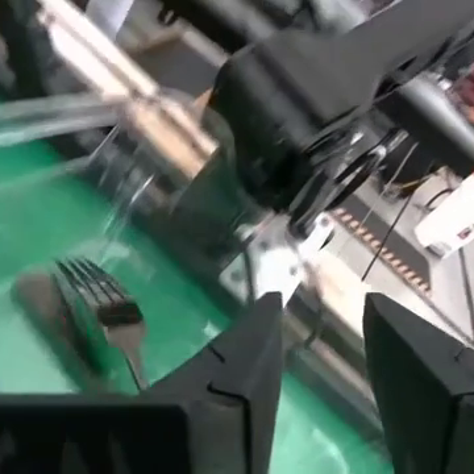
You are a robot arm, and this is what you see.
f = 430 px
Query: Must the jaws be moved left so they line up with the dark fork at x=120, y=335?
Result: Yes
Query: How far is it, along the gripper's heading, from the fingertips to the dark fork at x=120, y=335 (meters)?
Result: The dark fork at x=120, y=335 is 0.089 meters ahead.
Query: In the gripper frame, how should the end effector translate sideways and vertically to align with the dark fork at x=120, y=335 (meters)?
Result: Move the gripper 0.092 meters left and 0.066 meters down.
